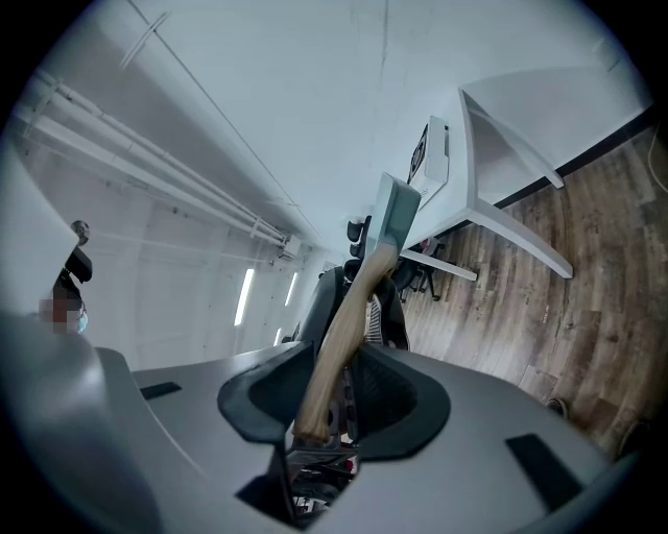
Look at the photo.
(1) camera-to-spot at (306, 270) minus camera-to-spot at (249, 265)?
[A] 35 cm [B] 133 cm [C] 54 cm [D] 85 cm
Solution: B
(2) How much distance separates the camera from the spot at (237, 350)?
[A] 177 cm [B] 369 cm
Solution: B
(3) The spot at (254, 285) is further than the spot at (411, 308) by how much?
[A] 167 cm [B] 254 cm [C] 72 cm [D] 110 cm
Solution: A
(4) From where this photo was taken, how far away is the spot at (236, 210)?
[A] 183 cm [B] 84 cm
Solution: A
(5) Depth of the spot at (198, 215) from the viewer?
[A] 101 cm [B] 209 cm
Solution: B
